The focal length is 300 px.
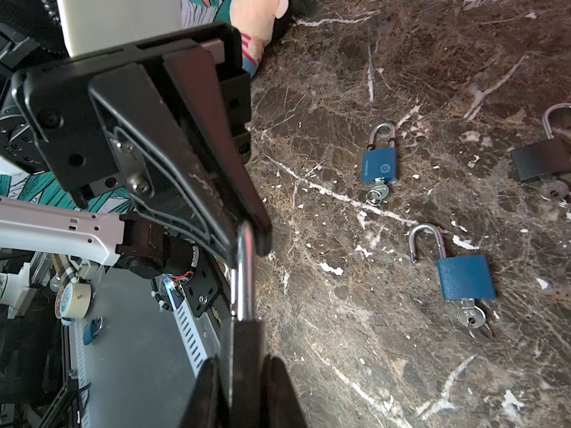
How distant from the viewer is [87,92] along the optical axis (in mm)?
102

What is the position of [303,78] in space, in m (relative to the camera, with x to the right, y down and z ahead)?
(0.026, -0.208, 0.493)

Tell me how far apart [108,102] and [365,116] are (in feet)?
1.189

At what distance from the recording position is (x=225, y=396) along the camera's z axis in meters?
0.073

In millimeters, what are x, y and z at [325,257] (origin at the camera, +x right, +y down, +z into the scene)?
(46, 50, 389)

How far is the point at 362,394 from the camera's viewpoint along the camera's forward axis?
1.073 ft

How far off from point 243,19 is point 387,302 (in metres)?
0.472

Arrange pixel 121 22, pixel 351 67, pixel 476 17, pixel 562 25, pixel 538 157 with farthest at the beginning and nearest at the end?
pixel 351 67 > pixel 476 17 > pixel 562 25 > pixel 538 157 > pixel 121 22

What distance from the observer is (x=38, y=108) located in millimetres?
96

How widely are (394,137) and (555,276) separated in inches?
7.20

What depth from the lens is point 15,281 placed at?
101.0 centimetres

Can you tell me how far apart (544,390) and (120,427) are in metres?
0.620

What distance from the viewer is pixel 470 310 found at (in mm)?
291

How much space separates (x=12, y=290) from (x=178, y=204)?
53.26 inches

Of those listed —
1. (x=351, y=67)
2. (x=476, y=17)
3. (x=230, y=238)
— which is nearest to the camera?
(x=230, y=238)

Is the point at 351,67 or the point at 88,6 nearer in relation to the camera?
the point at 88,6

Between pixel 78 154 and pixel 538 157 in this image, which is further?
pixel 538 157

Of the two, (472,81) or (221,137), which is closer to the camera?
(221,137)

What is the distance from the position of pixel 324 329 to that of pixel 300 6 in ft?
1.678

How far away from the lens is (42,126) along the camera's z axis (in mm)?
100

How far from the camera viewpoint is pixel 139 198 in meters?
0.131

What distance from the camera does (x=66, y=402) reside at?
647 mm

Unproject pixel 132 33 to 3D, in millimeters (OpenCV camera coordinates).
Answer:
(-65, -71, 115)
